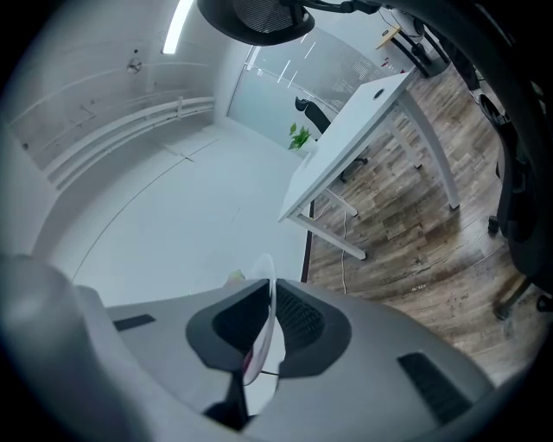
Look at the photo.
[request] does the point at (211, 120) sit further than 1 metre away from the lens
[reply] Yes
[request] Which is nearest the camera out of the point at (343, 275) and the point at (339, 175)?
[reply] The point at (343, 275)
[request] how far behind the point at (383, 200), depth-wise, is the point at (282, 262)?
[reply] 0.46 metres
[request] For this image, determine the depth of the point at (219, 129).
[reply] 2.40 metres
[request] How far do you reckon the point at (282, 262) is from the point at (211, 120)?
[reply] 3.27 metres
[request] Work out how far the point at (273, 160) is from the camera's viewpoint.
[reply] 2.49 metres
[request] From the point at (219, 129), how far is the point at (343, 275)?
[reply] 3.32 metres
